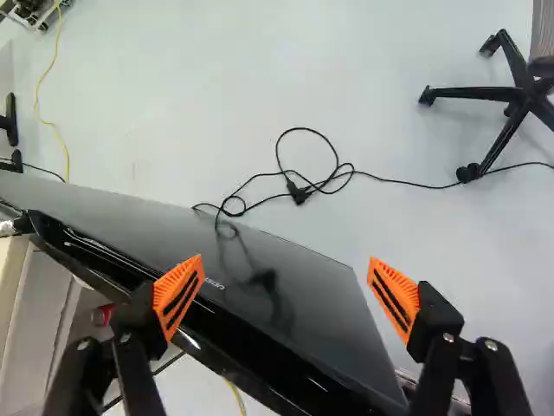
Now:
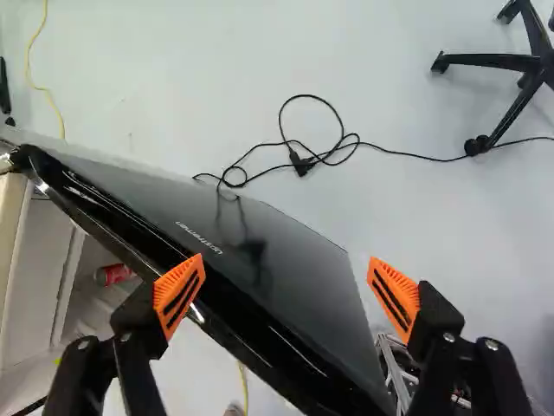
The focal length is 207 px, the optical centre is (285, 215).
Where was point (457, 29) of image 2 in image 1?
[441, 64]
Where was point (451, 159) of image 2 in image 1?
[445, 185]
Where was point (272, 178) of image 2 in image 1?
[270, 206]
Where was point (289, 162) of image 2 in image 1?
[287, 191]
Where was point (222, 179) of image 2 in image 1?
[221, 209]
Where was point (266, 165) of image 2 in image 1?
[264, 195]
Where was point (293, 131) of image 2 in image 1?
[290, 161]
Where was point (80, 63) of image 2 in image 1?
[86, 99]
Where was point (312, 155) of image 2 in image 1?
[309, 184]
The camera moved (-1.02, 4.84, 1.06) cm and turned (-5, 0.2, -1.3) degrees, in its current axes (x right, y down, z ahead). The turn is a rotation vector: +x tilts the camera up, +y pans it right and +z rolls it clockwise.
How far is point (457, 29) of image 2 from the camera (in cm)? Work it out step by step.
Match in image 1: (441, 64)
Lens distortion: too large to triangulate
Estimated depth ≈ 83.4 cm
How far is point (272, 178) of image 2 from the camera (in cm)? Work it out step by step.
Match in image 1: (270, 206)
Lens distortion: small
Without the rotation = (270, 206) rotated by (5, -0.2, 1.3) degrees = (270, 187)
Parallax in y = 187 - 178 = 9 px, too small to triangulate
Estimated depth ≈ 100.6 cm
